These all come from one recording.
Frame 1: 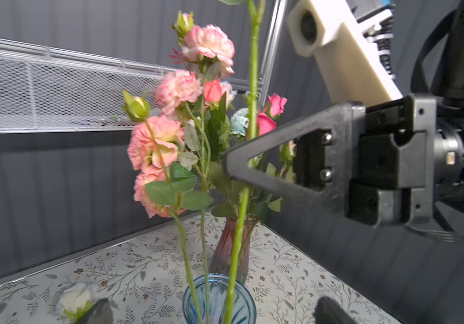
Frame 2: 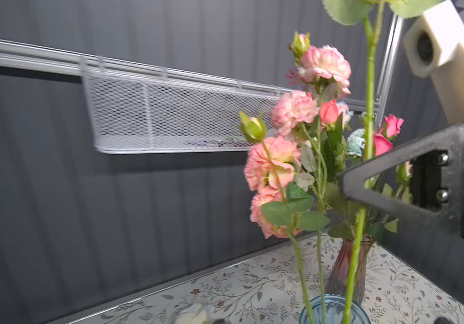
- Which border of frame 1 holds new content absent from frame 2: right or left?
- Right.
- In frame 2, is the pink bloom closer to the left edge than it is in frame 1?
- No.
